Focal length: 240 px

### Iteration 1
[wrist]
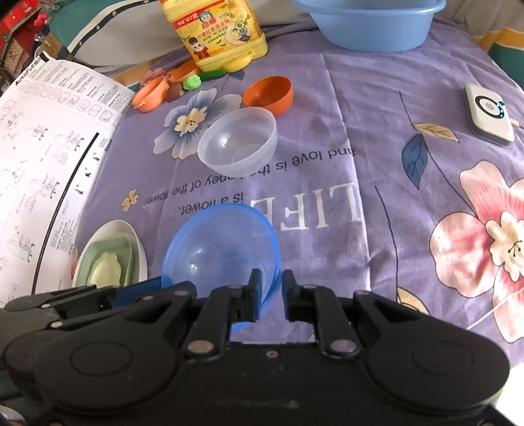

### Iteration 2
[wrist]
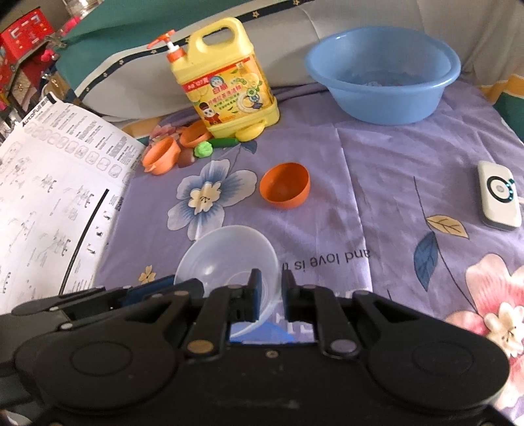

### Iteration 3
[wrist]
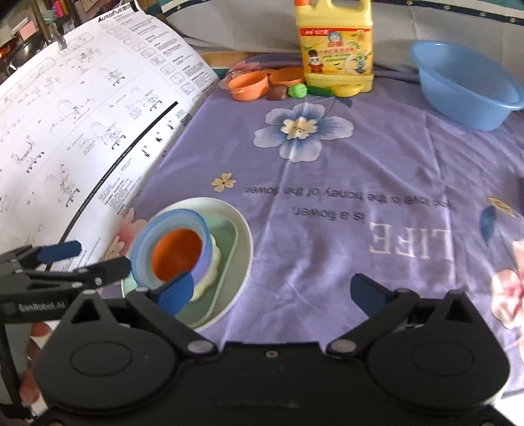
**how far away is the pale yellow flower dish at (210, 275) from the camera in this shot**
251mm

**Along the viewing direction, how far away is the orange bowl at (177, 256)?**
254mm

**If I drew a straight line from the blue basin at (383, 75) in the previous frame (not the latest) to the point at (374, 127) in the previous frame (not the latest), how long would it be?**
183mm

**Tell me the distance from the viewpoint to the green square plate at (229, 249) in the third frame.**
272mm

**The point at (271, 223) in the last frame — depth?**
302mm

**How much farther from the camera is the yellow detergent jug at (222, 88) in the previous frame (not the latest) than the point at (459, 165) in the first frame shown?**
198mm

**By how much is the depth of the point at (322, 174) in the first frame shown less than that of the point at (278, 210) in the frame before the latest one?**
91mm

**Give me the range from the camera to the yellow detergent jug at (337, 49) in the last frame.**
381mm

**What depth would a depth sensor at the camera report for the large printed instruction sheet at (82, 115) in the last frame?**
371mm

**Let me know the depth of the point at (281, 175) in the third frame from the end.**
253mm

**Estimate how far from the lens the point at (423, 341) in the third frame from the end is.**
50mm

